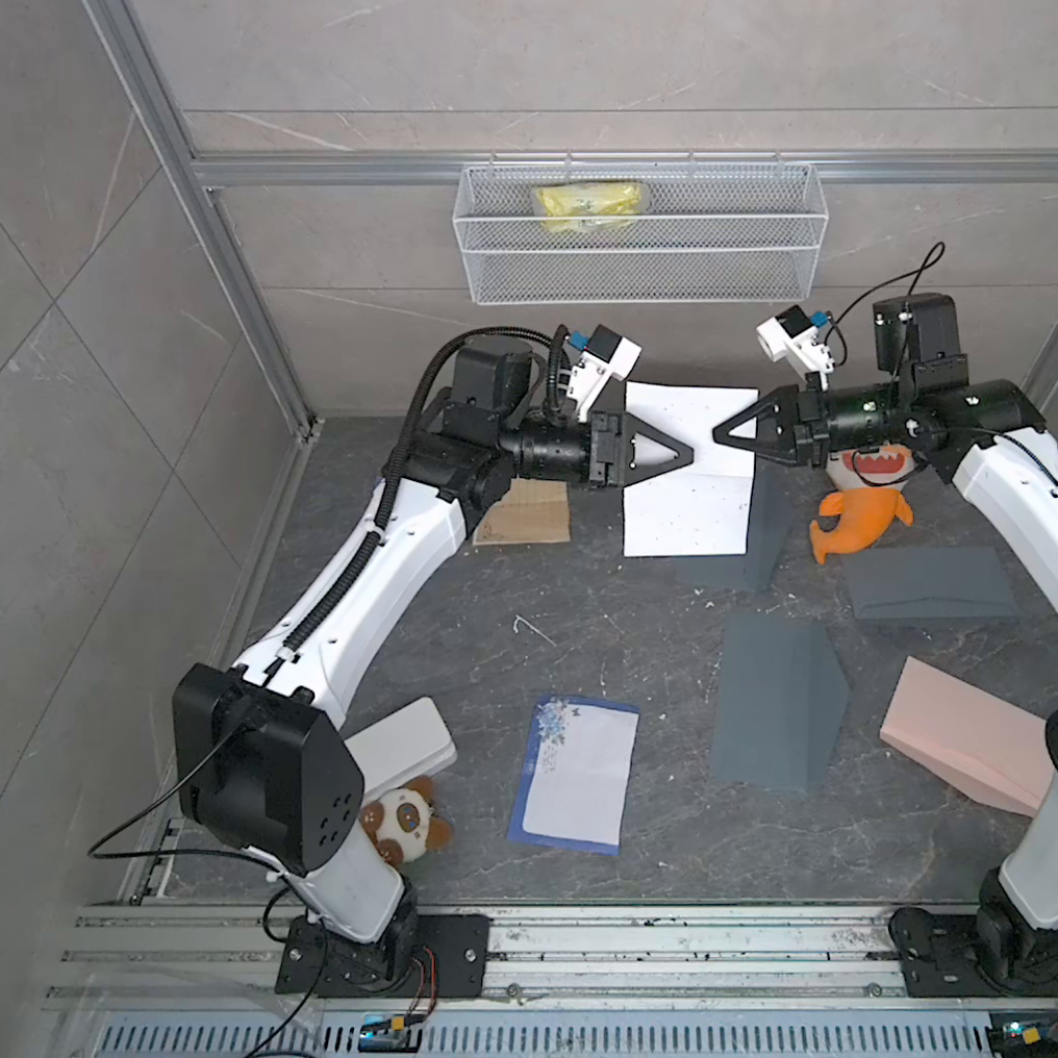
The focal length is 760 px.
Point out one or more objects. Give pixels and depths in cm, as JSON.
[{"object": "aluminium rail base", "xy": [133, 984], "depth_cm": 74.8}, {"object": "yellow packet in basket", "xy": [600, 209], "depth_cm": 85.5}, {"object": "brown panda plush toy", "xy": [403, 826], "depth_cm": 80.0}, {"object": "white wire mesh basket", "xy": [581, 232], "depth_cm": 90.7}]
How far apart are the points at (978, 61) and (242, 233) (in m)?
0.937
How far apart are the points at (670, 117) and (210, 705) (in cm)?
78.2
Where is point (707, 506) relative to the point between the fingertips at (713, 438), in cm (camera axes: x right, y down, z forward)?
-0.5, 6.4, 0.9
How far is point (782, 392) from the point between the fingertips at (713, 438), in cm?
7.7
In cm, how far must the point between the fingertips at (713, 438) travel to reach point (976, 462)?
23.2
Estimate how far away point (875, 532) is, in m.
1.045
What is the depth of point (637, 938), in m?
0.768
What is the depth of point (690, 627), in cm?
99.0
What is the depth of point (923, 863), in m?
0.810
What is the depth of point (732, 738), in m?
0.895
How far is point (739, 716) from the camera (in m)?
0.906
